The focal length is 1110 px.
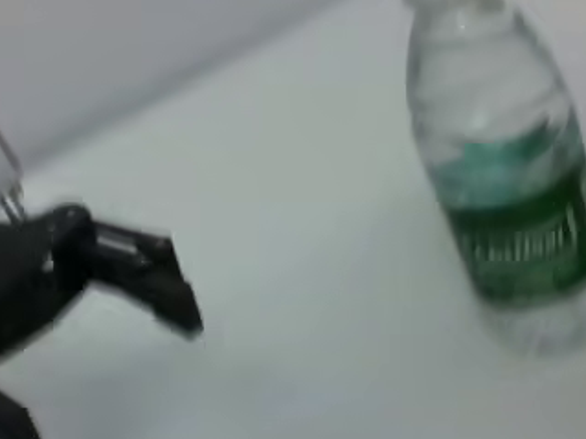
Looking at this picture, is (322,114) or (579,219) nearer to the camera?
(579,219)

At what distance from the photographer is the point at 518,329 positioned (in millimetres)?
452

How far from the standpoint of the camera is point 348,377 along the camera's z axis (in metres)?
0.491

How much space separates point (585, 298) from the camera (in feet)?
1.442

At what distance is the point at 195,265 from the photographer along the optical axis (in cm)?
62.9

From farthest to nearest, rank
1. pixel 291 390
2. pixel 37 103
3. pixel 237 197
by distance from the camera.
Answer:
pixel 37 103 > pixel 237 197 > pixel 291 390

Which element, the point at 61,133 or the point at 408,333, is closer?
the point at 408,333

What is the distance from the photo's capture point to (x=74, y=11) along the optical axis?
2.699ft

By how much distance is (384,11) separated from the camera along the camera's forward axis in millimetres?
834

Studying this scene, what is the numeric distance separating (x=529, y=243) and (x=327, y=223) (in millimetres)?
203

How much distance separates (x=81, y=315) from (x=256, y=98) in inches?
9.32

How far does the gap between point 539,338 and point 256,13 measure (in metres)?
0.490

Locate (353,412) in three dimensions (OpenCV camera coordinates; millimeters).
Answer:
(26, 82, 471)

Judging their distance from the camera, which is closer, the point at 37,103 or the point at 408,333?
the point at 408,333

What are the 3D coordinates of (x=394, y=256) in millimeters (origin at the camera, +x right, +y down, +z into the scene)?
(51, 19, 561)

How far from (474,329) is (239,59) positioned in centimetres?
43.3

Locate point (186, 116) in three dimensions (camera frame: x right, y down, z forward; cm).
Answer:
(-7.8, -7.5, 81.5)

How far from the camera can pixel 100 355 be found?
23.07 inches

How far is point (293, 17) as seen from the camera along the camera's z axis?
88.8 cm

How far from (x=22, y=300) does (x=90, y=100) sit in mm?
473

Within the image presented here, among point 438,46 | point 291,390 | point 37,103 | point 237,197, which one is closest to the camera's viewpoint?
point 438,46

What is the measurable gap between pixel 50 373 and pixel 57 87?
0.312 m

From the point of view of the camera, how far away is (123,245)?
425mm
